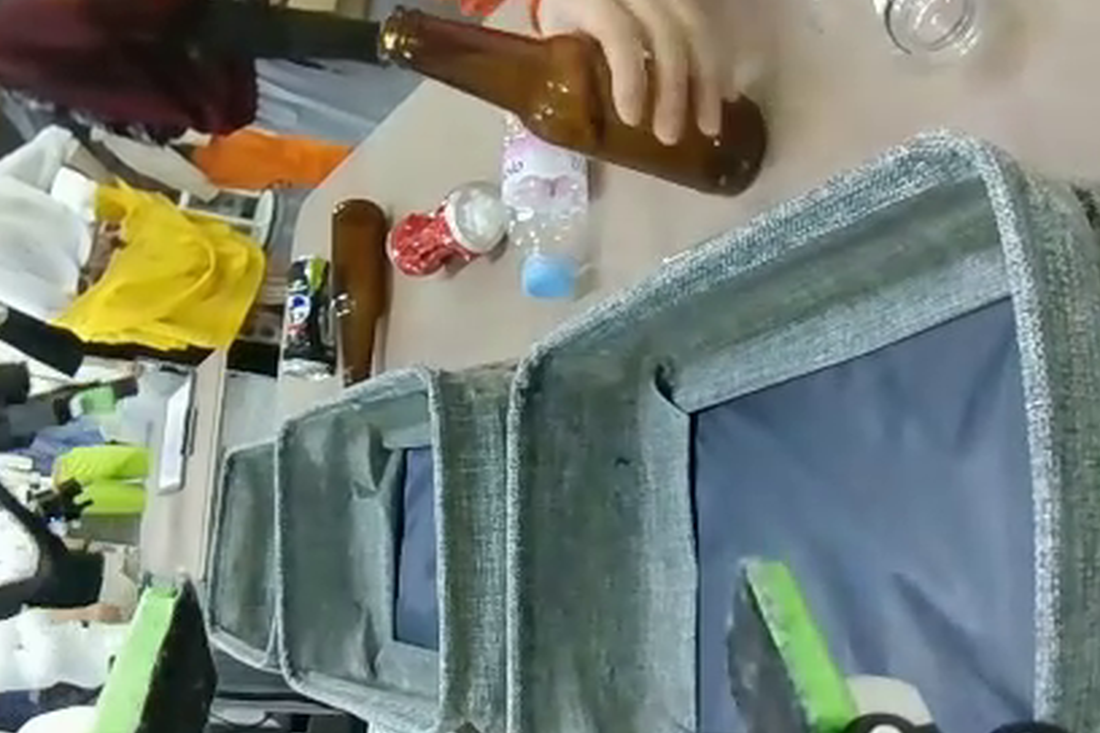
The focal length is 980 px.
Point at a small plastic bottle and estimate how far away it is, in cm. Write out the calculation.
Pixel: (543, 181)
Opposite edges: (505, 207), (586, 207)
Span in the image = 586 - 505 = 81 px
Physical span ≈ 5.1 cm
Distance = focal length × physical span / span in the image = 980 × 5.1 / 81 = 61.7 cm
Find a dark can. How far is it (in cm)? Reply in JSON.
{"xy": [311, 343], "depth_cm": 103.4}
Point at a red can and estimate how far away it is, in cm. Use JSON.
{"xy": [448, 235], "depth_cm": 73.1}
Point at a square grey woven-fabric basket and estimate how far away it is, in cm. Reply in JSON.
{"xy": [341, 656], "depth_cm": 77.2}
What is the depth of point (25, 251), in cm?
238.3
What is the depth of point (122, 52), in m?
1.976
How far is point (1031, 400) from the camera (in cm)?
22.0
